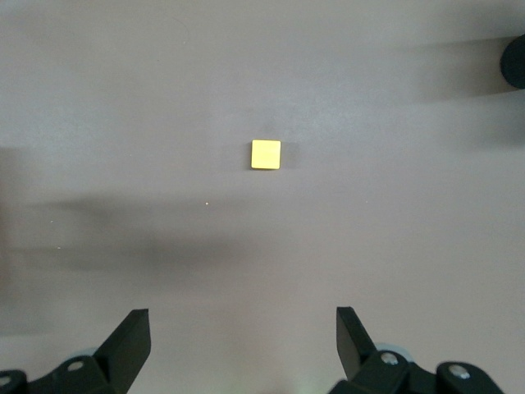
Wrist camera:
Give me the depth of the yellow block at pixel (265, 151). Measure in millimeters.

approx. 559 mm

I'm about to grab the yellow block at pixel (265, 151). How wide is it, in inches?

approx. 1.9 in

